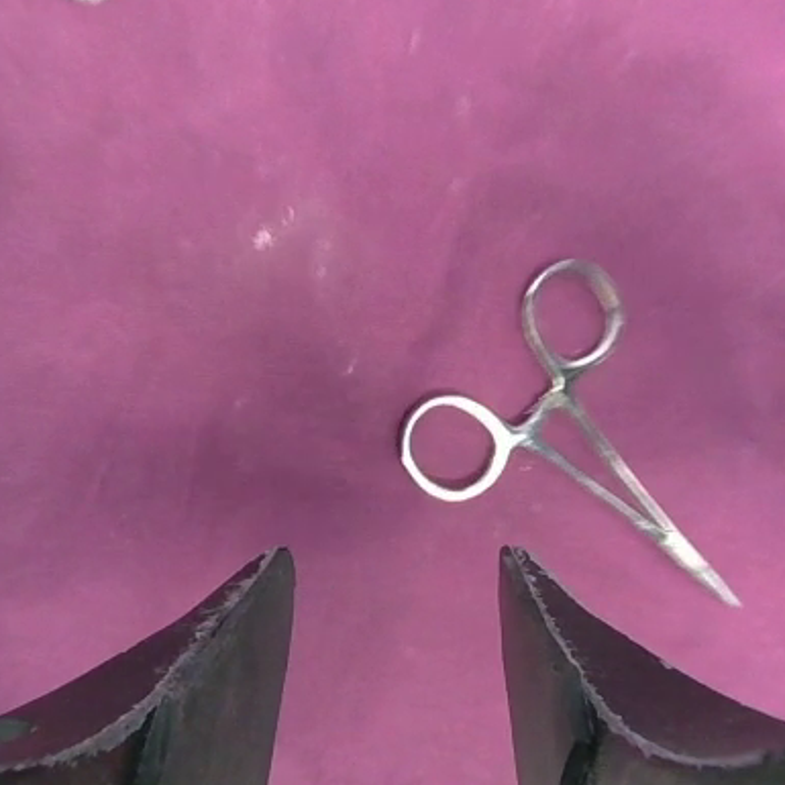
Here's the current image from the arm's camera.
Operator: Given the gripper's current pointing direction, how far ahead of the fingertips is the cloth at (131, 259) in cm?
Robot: 4.7 cm
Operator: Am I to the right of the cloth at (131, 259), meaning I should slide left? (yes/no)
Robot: Yes
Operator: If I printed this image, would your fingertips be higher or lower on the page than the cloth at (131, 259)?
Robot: Lower
